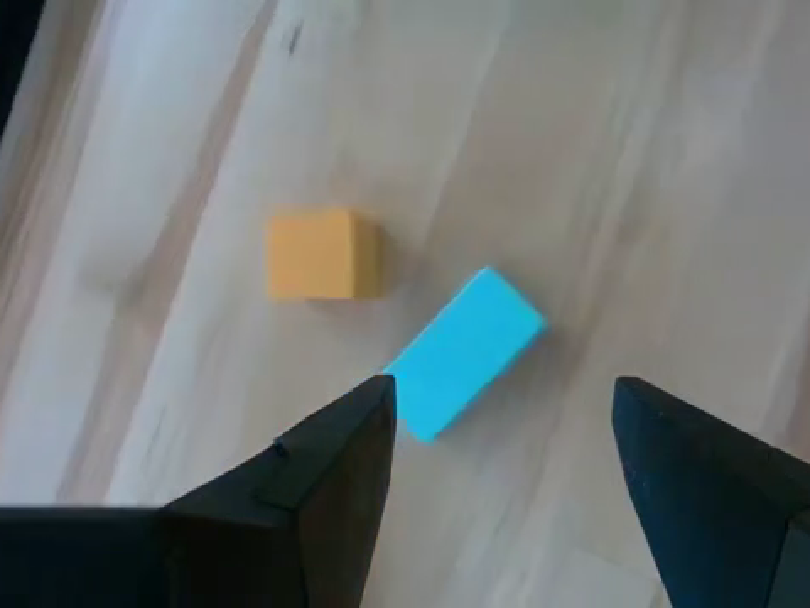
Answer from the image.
Which of the teal bar or the orange cube at (x=321, y=254) could be slid left, as the camera sees it, without getting any closer to the other?
the orange cube

To crop this photo so the orange cube at (x=321, y=254) stays in but the teal bar is cut off, which side should I trim from, right or left?
right

